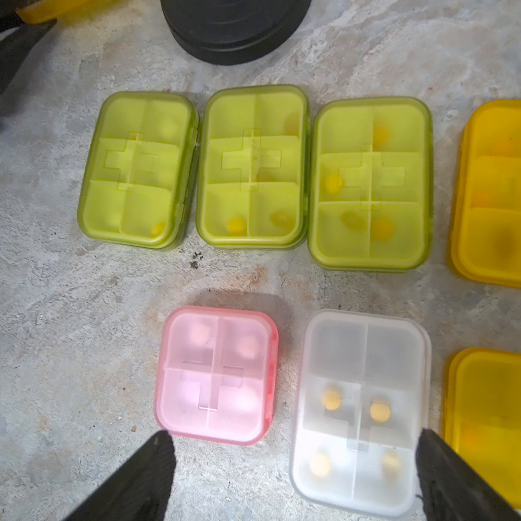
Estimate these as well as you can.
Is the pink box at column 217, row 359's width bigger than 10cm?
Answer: No.
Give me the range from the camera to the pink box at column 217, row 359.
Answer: The pink box at column 217, row 359 has a depth from the camera of 17cm.
